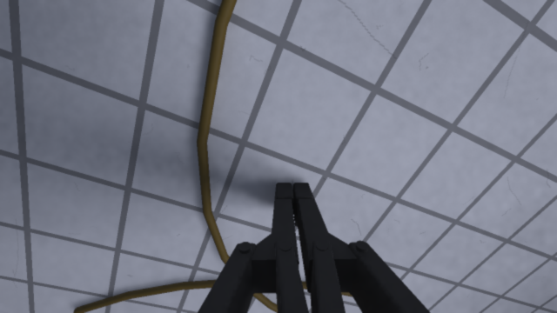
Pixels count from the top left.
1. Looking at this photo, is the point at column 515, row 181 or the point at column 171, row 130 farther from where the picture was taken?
point at column 515, row 181
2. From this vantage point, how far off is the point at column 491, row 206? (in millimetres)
144
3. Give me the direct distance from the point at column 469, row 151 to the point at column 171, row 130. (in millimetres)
178
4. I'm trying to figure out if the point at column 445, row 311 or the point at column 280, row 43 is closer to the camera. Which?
point at column 280, row 43
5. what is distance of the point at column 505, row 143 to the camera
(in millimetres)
124
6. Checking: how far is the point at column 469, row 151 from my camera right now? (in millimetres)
125
